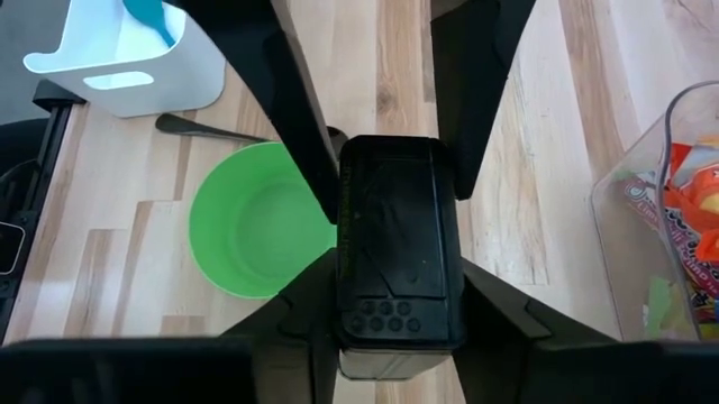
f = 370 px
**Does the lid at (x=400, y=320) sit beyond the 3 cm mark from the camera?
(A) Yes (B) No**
(A)

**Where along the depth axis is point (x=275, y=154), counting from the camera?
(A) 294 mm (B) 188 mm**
(A)

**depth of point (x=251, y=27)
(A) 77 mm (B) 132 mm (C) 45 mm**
(A)

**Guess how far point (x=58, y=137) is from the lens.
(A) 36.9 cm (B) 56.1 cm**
(A)

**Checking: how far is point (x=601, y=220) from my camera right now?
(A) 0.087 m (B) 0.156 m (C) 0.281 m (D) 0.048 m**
(C)

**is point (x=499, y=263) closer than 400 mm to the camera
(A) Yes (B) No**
(A)

